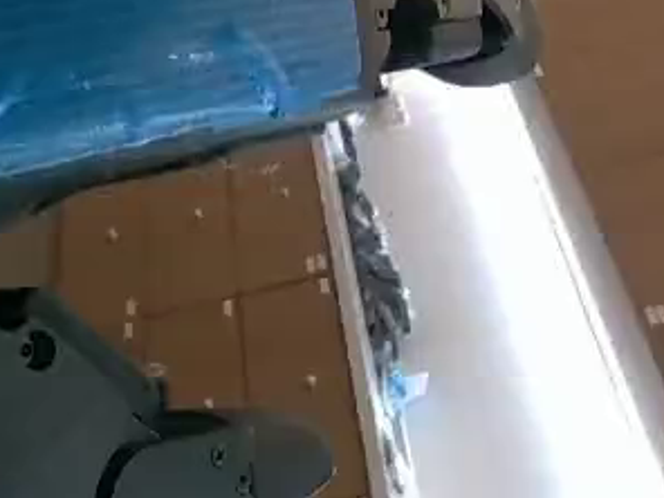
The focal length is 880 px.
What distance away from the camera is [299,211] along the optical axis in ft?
8.237

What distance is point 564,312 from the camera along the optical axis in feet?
7.605

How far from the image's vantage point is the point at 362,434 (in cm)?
202.7

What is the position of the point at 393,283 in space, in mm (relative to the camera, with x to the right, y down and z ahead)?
(181, 102, 2538)

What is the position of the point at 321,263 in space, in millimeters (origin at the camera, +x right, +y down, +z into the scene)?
(-24, 42, 2369)

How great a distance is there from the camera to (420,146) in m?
2.872

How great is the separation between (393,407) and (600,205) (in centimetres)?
79.4

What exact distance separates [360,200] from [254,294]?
600 millimetres

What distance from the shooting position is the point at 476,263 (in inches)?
99.38

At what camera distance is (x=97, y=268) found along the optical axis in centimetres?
252.0

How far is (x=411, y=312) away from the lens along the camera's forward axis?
2.467 metres

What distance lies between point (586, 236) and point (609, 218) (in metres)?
0.077

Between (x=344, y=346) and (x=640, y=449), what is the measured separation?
760mm

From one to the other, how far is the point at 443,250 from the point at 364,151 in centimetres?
54.1

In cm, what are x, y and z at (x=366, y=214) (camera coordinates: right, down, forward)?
(11.1, -10.5, 274.3)

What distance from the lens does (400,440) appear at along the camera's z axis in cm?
217.3

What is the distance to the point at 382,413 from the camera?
2.145 m
